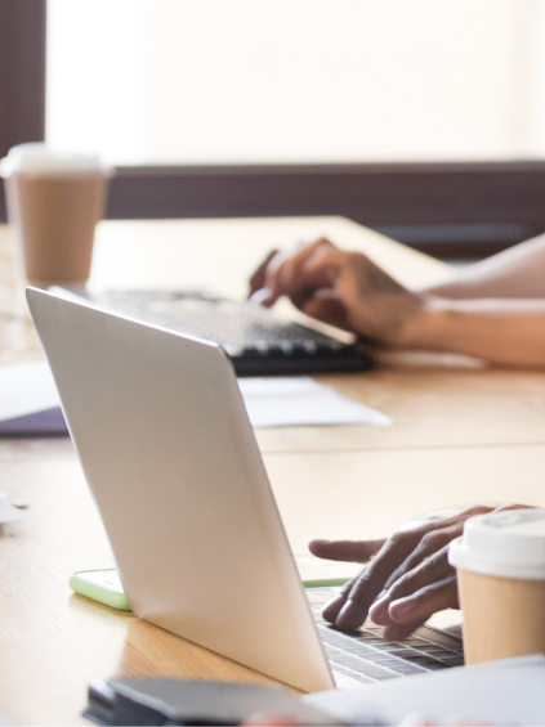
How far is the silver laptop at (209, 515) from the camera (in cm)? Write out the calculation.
Opposite edges: (29, 291), (351, 684)
Physical size ≈ 27.7 cm
Size in the image = √((351 - 29)² + (684 - 291)²) = 508 px
Focal length ≈ 2960 px
Distance from the camera = focal length · physical size / size in the image = 2960 · 27.7 / 508 = 161.4 cm
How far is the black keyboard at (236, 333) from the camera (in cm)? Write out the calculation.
Opposite edges: (88, 296), (372, 367)
Physical size ≈ 29.3 cm
Size in the image = √((372 - 88)² + (367 - 296)²) = 293 px
Distance from the camera = focal length · physical size / size in the image = 2960 · 29.3 / 293 = 296.0 cm
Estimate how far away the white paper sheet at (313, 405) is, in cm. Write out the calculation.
Opposite edges: (248, 419), (387, 416)
Physical size ≈ 11.9 cm
Size in the image = √((387 - 248)² + (419 - 416)²) = 139 px
Distance from the camera = focal length · physical size / size in the image = 2960 · 11.9 / 139 = 253.4 cm
